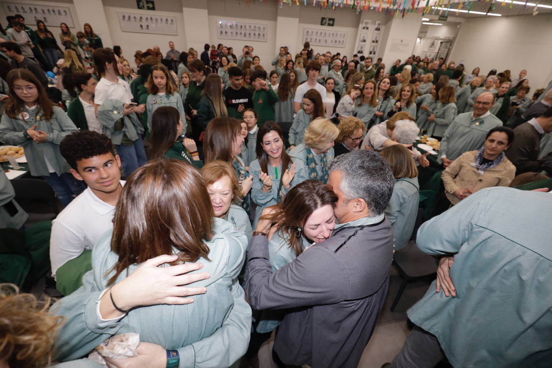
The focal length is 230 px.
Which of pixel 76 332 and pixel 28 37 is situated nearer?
pixel 76 332

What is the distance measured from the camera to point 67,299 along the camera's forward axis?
2.73ft

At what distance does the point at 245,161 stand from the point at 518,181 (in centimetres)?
296

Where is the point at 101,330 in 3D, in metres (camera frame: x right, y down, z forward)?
(-0.61, 0.51, 0.80)

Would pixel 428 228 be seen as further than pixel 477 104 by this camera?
No

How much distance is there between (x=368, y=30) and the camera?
12.2 m

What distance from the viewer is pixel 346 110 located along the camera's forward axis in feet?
15.7

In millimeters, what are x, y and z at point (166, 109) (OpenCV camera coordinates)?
(-1151, -778, 2412)

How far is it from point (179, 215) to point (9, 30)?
1123 cm

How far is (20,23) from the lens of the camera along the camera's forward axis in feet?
23.8

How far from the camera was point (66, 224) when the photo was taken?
1351mm

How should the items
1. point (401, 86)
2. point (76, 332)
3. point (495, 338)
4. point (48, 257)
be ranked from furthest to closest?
point (401, 86) > point (48, 257) > point (495, 338) > point (76, 332)

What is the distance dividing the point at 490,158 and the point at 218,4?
1246 centimetres

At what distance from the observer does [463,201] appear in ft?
4.23

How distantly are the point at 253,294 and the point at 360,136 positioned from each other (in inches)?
104

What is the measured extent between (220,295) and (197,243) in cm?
23

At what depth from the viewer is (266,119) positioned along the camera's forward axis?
15.0 ft

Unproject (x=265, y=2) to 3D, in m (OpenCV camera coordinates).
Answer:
(-0.50, -8.63, 10.94)

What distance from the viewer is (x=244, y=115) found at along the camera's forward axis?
349 centimetres

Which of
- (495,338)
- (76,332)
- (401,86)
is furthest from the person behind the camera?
(401,86)

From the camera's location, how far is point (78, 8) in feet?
30.6

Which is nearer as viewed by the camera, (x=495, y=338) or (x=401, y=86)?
(x=495, y=338)

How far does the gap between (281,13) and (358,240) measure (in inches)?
508
